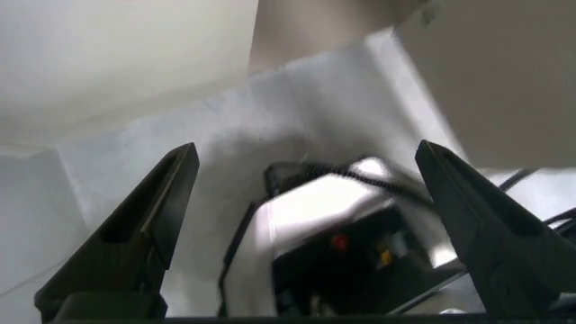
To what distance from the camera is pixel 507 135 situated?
54.7 cm

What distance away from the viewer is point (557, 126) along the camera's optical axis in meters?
0.455

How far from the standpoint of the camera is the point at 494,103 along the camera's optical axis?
0.533m

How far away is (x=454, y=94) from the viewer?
0.603 metres

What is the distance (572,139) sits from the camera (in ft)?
1.462

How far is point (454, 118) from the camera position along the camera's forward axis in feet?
2.109

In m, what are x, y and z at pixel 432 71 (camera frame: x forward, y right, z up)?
(0.630, 0.314, 0.202)

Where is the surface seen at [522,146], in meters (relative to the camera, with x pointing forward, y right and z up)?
(0.529, 0.430, 0.034)

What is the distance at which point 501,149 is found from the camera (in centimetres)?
57.5

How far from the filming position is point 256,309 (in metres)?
0.462

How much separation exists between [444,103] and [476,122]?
0.081 m

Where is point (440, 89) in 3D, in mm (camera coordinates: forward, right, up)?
(632, 333, 164)

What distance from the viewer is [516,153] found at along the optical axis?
55.1 centimetres
